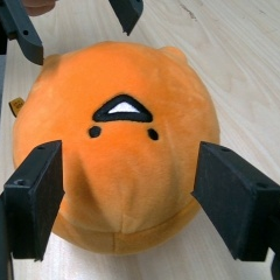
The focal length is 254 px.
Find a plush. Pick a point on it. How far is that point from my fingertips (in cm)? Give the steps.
Where the fingertips would meet: pixel (124, 159), depth ≈ 11.2 cm
Plush: pixel (120, 133), depth ≈ 11.2 cm
Ahead = object depth - fingertip depth = 11.2 - 11.2 = 0.0 cm
Right of the fingertips ≈ -0.2 cm
Down from the fingertips ≈ -1.1 cm
Distance = sqrt(ahead^2 + right^2 + down^2) = sqrt(0.0^2 + (-0.2)^2 + (-1.1)^2) = 1.1 cm
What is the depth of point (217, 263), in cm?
16.1
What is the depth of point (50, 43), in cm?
35.8
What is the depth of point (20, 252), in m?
0.071
